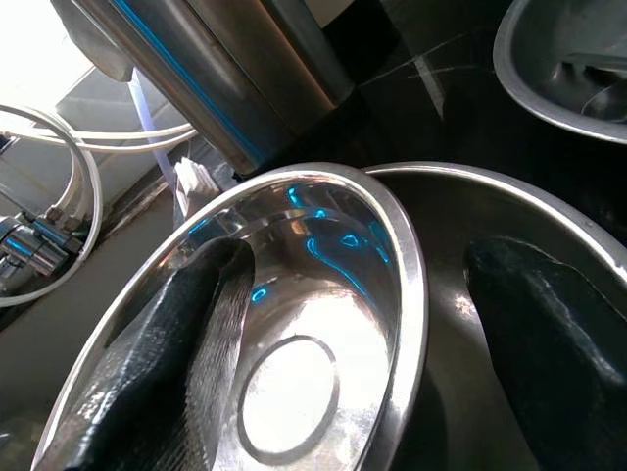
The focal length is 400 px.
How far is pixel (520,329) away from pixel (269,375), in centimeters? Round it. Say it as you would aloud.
Nine centimetres.
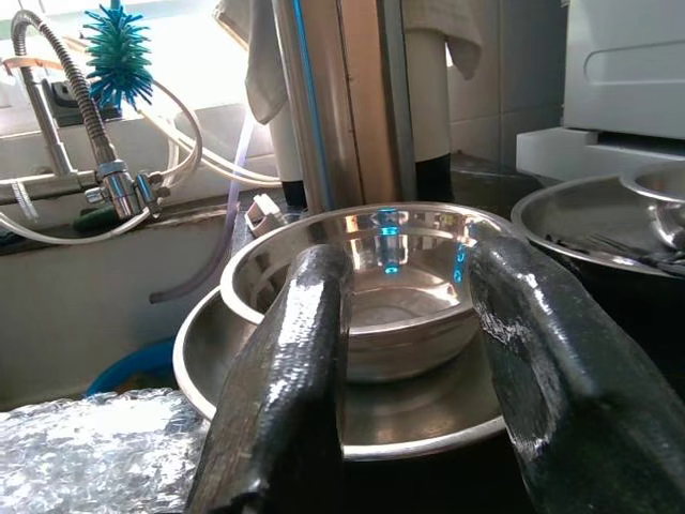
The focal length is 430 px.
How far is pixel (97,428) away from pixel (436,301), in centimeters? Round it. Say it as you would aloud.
Sixteen centimetres.
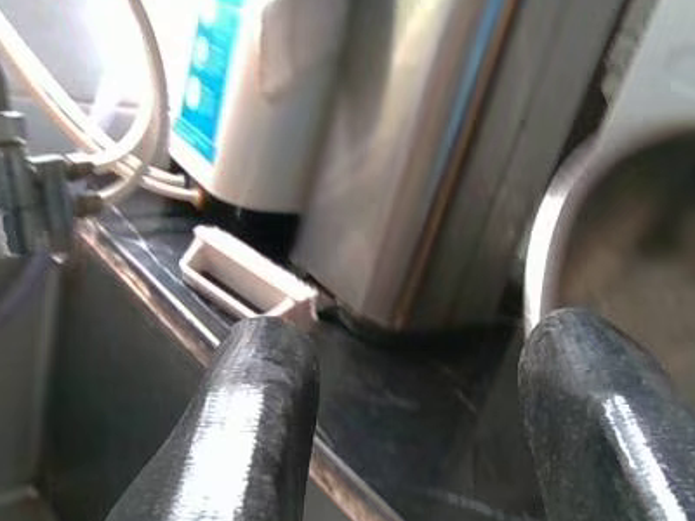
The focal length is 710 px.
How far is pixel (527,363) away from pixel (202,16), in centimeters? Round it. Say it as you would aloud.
Thirty-seven centimetres.
